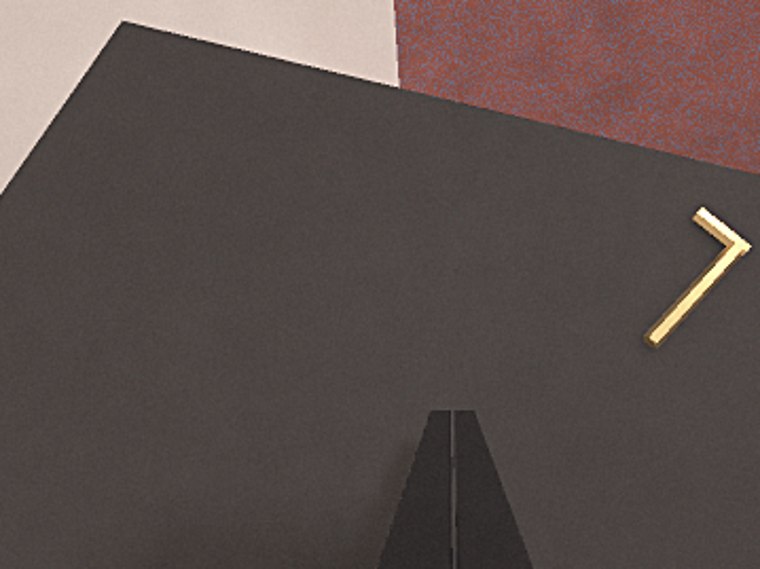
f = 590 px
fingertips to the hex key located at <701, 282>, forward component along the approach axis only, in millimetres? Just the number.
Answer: 57
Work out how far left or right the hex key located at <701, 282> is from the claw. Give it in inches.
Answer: 3.1 right
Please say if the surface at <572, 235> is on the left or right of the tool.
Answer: right
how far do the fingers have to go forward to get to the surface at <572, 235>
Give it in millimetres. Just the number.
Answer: 72
